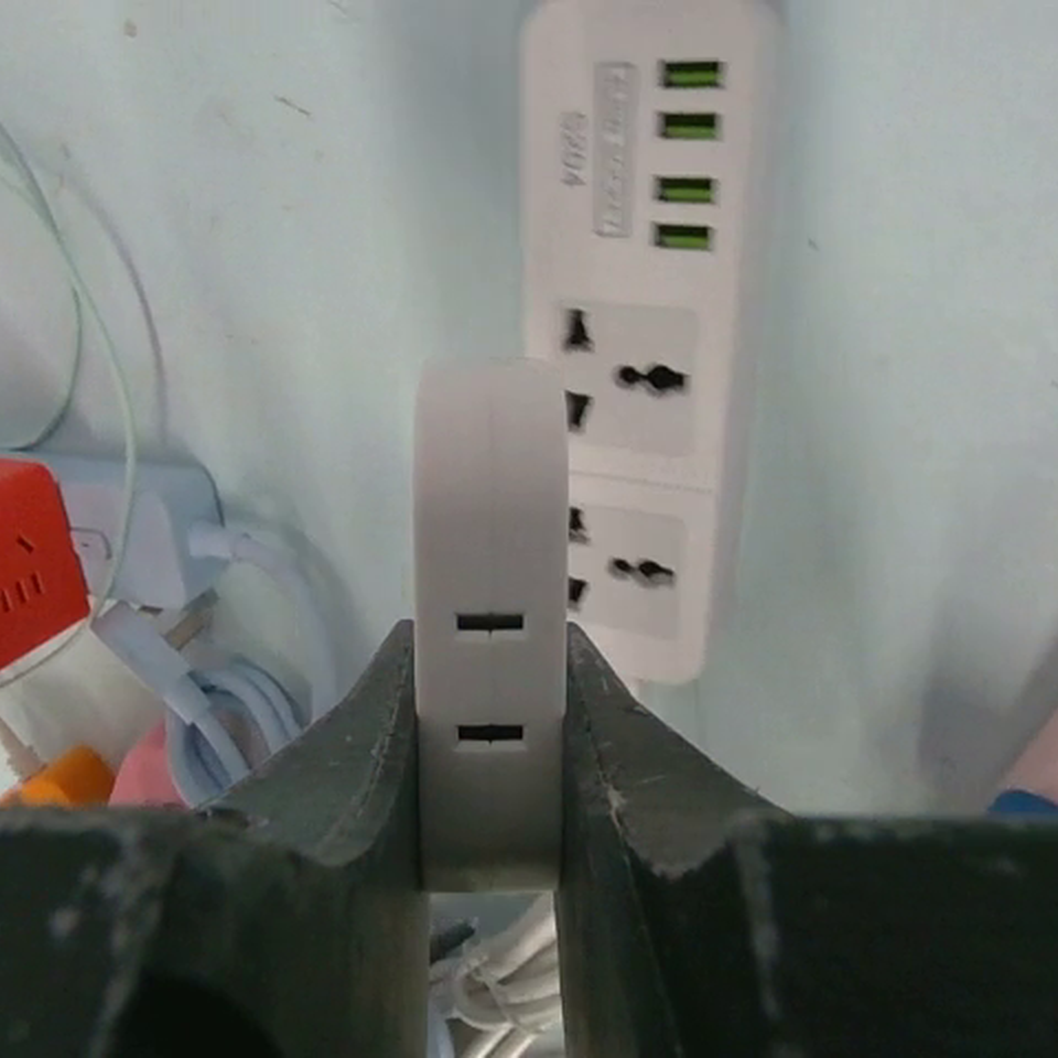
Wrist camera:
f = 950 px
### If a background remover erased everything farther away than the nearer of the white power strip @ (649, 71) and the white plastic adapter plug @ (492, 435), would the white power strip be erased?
yes

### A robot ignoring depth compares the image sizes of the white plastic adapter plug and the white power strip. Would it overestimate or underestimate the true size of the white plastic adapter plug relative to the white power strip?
overestimate

